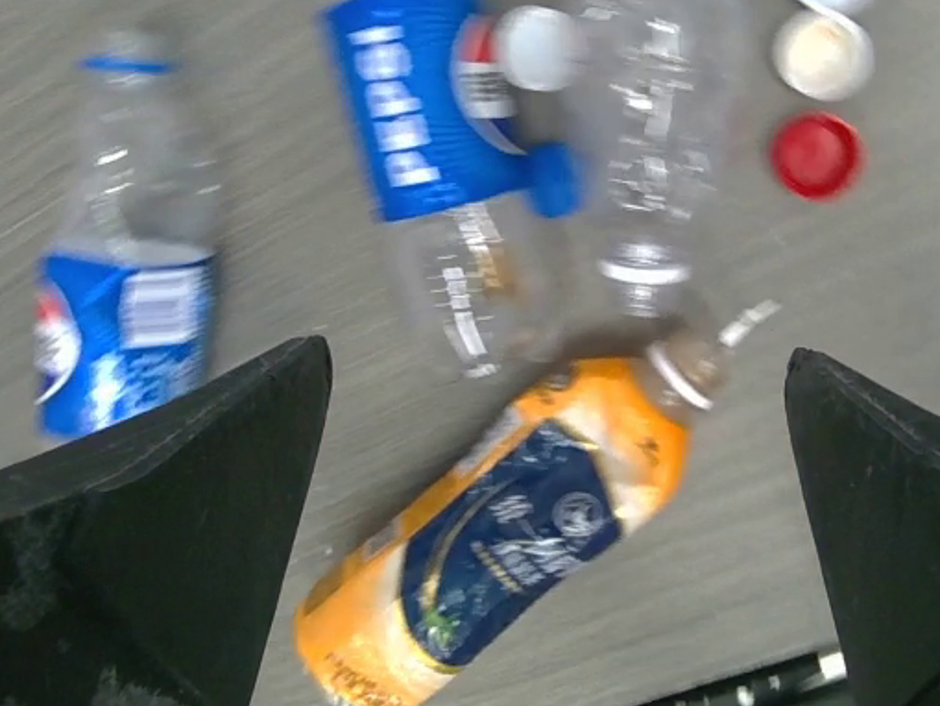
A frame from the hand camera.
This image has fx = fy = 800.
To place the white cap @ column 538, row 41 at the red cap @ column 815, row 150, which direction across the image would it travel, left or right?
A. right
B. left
A
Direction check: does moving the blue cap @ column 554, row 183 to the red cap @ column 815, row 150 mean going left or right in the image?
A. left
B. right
B
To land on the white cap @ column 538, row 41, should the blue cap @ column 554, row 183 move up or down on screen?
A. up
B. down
A
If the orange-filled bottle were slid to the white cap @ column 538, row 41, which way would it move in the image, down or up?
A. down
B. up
B
